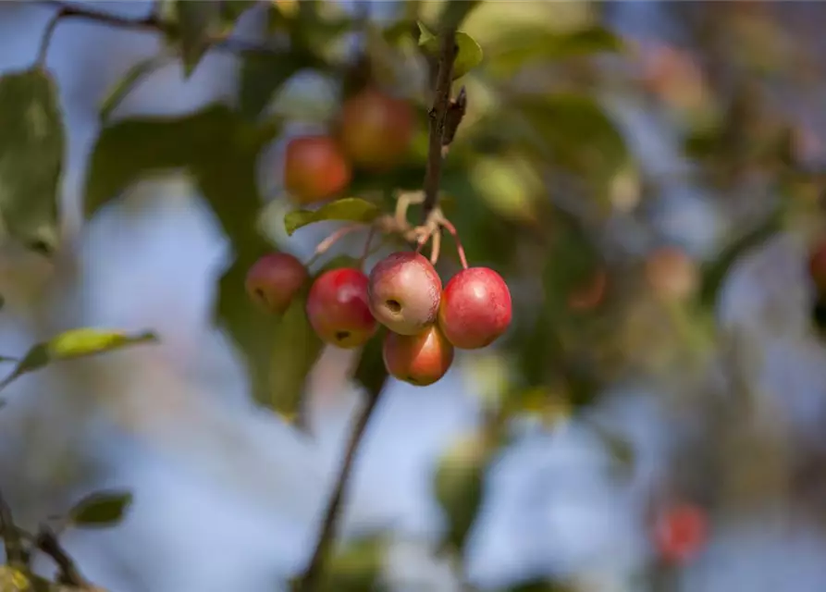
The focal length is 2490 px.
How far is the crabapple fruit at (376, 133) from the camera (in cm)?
63.6
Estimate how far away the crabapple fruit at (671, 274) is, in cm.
100.4
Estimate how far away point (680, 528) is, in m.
2.04
